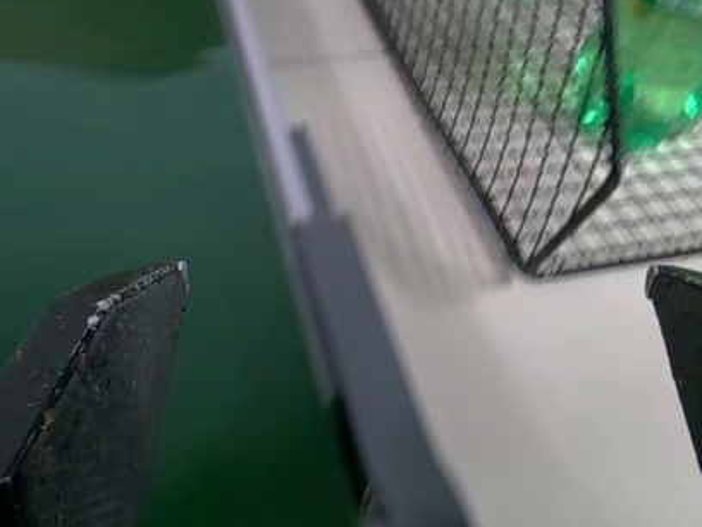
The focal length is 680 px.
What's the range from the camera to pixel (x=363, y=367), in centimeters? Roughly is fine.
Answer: Looks like 13 cm.
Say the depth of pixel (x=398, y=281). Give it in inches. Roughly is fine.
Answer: Roughly 9 in.
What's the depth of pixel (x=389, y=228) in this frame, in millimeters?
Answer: About 253 mm.
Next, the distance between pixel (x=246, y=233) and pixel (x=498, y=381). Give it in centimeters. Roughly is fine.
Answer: Roughly 10 cm.
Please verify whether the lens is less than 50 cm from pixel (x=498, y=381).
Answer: Yes
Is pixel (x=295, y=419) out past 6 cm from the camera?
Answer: Yes
